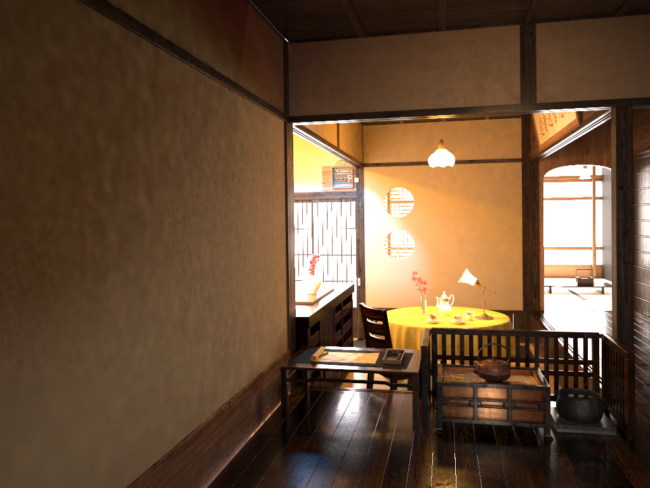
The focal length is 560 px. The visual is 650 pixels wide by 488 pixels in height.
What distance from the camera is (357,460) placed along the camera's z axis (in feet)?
9.81

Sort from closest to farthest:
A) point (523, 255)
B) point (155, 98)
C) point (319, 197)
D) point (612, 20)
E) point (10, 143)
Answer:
point (10, 143) < point (155, 98) < point (612, 20) < point (523, 255) < point (319, 197)

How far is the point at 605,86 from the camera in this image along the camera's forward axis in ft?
12.3

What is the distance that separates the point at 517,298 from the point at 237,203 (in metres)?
5.51

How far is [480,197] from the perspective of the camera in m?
7.69

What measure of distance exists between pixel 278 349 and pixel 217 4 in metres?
2.26

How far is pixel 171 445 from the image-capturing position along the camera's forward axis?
2.39 meters

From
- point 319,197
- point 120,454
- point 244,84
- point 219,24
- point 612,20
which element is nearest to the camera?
point 120,454

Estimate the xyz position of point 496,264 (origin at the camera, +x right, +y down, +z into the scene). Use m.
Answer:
(2.34, 0.50, 7.66)

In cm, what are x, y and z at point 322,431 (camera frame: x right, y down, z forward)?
(-1, 123, 340)

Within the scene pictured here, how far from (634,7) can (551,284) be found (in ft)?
21.3

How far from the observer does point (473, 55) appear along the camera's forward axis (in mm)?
3927

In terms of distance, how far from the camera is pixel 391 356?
379 centimetres

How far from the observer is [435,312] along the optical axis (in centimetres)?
603

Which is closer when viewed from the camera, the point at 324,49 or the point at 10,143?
the point at 10,143

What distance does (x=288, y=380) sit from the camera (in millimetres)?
3627

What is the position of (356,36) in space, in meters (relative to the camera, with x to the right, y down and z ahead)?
(0.23, -1.39, 4.09)

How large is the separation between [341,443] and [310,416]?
1.57ft

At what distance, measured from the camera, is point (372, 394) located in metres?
4.10

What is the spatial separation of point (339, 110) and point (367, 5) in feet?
2.75

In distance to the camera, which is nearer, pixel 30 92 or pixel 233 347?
pixel 30 92

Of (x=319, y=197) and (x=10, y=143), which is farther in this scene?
(x=319, y=197)

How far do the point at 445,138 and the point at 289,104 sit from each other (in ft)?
13.3
